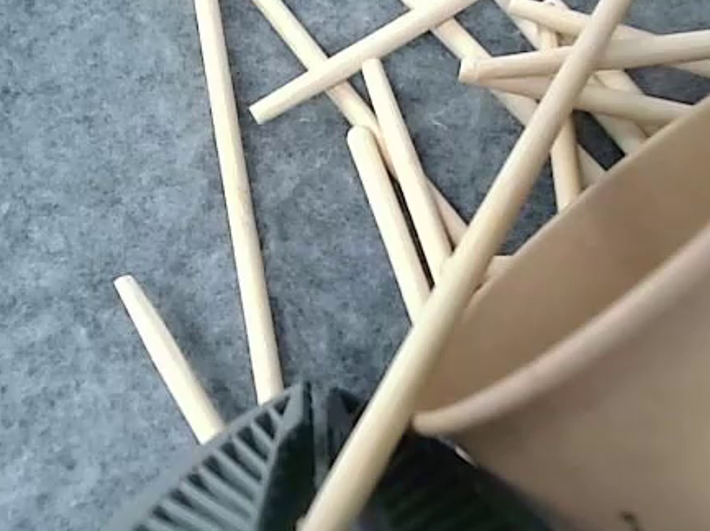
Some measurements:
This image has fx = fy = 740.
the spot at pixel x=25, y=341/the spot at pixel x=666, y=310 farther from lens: The spot at pixel x=25, y=341
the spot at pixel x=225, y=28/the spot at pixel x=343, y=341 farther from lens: The spot at pixel x=225, y=28
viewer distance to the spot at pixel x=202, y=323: 16.0 centimetres
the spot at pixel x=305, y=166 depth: 16.9 centimetres
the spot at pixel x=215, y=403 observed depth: 15.6 centimetres
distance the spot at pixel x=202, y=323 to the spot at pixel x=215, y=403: 1.8 centimetres
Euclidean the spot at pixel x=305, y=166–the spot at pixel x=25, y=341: 7.2 centimetres
